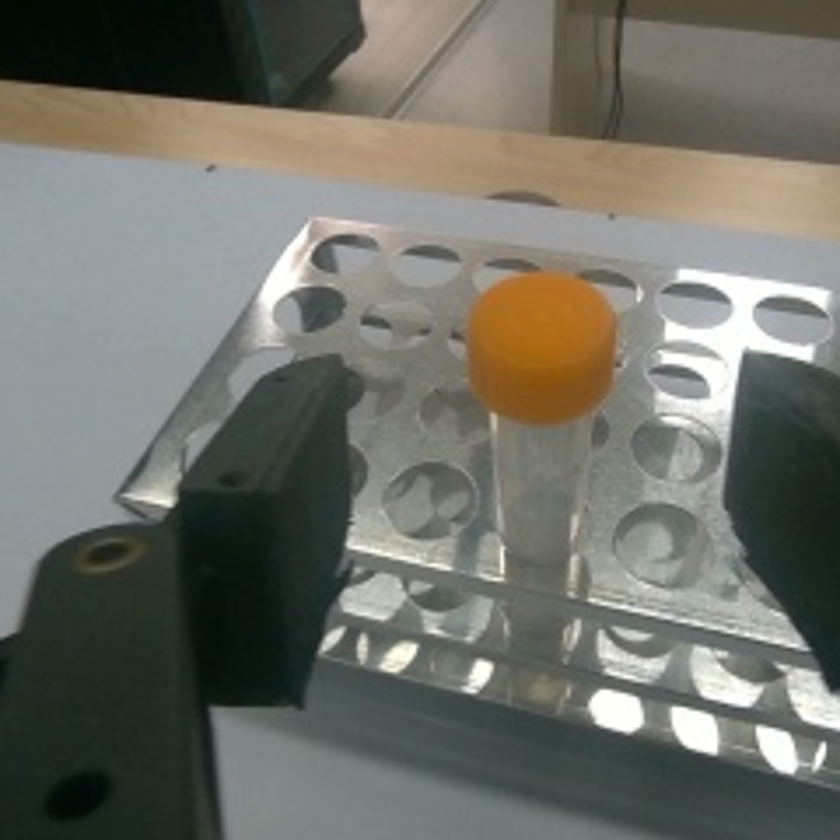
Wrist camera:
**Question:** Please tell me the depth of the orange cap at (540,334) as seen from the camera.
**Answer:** 10.2 centimeters

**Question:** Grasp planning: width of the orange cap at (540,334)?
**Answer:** 1.9 centimeters

